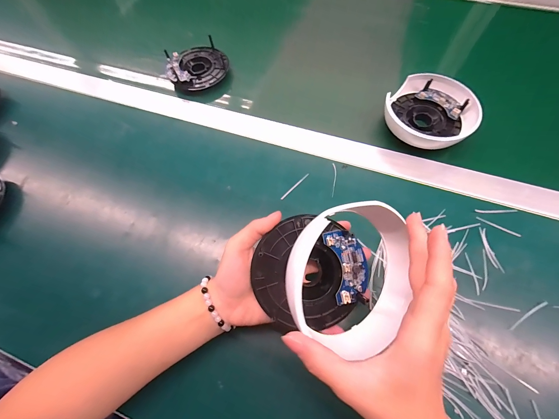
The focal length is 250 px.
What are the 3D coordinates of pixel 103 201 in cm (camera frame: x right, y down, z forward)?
(-23.8, -1.1, 34.0)

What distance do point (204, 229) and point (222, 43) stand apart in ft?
3.811

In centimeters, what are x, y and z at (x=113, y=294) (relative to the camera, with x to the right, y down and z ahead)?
(-19.0, 9.7, 28.7)

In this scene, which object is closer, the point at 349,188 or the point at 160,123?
the point at 349,188

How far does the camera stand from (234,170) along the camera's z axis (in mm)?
350

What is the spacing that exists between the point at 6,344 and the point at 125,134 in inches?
11.46

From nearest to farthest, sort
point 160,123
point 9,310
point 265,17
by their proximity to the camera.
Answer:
1. point 9,310
2. point 160,123
3. point 265,17

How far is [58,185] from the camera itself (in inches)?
13.78

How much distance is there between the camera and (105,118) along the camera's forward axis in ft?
1.318

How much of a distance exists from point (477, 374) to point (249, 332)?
0.223 metres

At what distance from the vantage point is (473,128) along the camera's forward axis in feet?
1.050

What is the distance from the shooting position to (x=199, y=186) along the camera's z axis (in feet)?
1.108

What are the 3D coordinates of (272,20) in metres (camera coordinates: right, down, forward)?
(-0.034, -0.873, 1.164)

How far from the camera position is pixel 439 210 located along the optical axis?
1.013ft

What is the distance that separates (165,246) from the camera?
0.313 m

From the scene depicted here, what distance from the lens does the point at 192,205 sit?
32.9 cm

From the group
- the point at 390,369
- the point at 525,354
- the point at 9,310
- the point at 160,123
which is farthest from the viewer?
the point at 160,123

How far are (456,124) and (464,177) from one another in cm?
7.6

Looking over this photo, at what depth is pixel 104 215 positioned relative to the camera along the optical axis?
0.330m

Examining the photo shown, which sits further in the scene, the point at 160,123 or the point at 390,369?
the point at 160,123

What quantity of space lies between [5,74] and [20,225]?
10.83 inches

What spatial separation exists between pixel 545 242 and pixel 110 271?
50.6cm
